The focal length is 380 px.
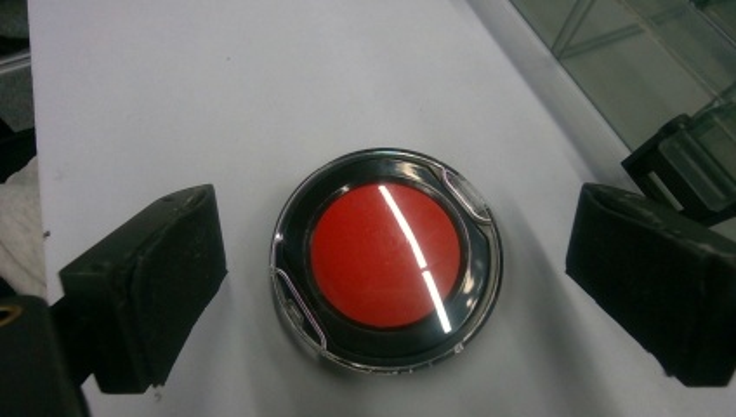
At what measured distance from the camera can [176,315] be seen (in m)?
0.072

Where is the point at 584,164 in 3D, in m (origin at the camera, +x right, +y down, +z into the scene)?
(0.068, -0.014, 0.118)

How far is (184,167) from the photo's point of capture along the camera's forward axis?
0.395 feet

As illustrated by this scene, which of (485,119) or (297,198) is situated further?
(485,119)

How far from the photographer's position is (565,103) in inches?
5.00

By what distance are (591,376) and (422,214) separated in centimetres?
5.9

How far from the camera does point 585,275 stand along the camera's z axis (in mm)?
82

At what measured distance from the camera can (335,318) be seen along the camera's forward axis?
9.6 centimetres

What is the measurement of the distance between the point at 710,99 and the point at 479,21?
0.264ft

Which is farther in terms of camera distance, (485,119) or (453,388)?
(485,119)

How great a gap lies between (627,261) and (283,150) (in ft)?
0.316

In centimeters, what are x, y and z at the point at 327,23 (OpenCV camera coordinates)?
(-1.5, -7.0, 14.4)

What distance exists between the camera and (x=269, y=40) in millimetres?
141

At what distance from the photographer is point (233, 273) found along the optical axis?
4.20 inches

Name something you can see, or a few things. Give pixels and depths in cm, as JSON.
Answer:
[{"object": "round red-topped disc", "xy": [387, 259], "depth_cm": 10.1}]

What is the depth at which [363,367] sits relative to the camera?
9.1 cm

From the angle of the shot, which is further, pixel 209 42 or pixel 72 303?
pixel 209 42

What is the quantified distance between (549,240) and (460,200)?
29 mm
